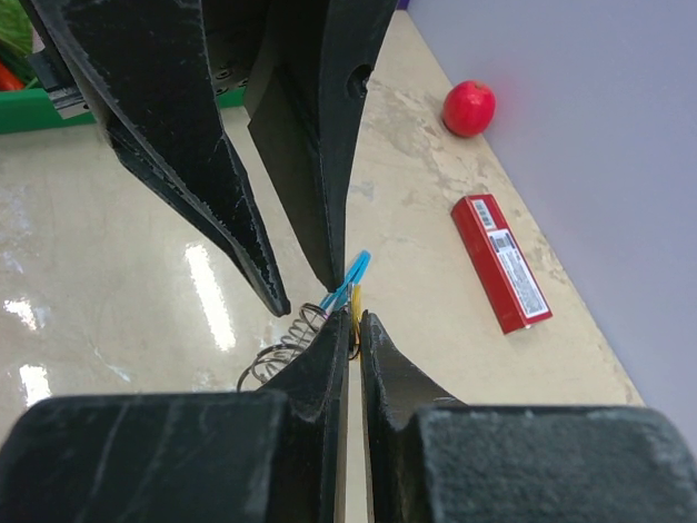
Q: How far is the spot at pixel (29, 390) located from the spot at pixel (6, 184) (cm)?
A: 21.6 cm.
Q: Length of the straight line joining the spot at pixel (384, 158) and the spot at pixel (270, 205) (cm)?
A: 18.6 cm.
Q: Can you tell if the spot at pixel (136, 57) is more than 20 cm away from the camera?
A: No.
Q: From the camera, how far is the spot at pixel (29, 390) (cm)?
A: 38.6 cm.
